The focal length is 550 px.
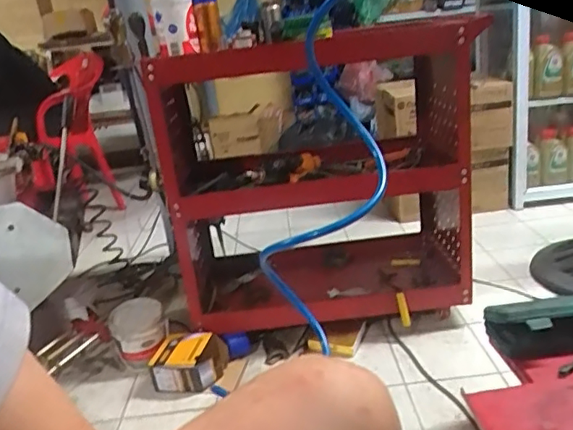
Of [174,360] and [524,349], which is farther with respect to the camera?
[174,360]

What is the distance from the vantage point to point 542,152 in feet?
5.596

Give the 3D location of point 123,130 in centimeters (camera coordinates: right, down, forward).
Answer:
(-77.1, -39.8, 262.0)

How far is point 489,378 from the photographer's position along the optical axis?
1.121 m

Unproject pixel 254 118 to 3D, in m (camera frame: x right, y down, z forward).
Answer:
(-0.134, -0.403, 2.313)

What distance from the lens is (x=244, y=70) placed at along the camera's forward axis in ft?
3.649

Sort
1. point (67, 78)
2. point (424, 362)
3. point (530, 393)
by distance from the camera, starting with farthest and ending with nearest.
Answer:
point (67, 78) → point (424, 362) → point (530, 393)

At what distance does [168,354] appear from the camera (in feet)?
4.088

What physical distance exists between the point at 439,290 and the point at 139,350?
71.4cm

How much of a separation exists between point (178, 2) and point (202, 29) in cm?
8.6

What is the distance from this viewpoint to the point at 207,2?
1.158 metres

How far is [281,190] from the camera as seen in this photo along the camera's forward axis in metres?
1.192

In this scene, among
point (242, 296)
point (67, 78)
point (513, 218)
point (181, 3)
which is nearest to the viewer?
point (181, 3)

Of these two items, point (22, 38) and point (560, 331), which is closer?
point (560, 331)

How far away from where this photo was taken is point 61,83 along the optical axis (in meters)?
2.121

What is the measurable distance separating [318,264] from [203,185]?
0.388m

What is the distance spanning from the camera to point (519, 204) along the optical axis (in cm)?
177.8

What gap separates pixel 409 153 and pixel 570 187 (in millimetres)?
694

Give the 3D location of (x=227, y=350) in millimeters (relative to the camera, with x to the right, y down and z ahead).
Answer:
(-131, 302, 1236)

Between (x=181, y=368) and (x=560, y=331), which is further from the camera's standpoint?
(x=181, y=368)

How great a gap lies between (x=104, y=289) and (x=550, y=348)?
3.672 ft

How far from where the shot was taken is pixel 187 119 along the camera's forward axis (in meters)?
1.365

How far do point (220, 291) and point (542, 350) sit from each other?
842 millimetres
